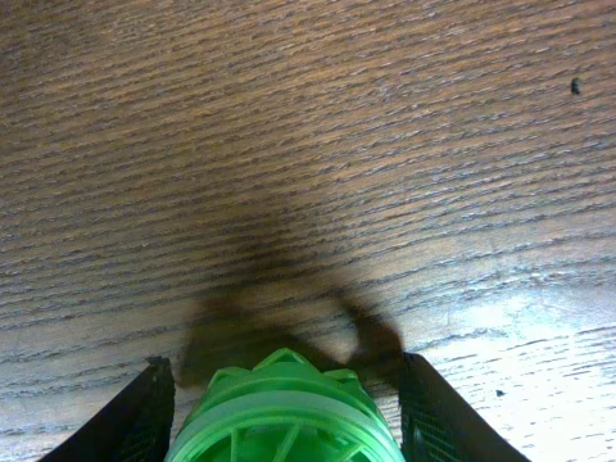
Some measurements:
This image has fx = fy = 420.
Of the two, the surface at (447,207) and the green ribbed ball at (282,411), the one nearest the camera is the green ribbed ball at (282,411).
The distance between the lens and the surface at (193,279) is 0.097 m.
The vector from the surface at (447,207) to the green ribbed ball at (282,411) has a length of 0.056 m.
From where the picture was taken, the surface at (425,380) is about 0.082 m away.
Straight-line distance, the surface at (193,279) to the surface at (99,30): 0.060 m.
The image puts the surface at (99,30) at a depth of 0.088 m.
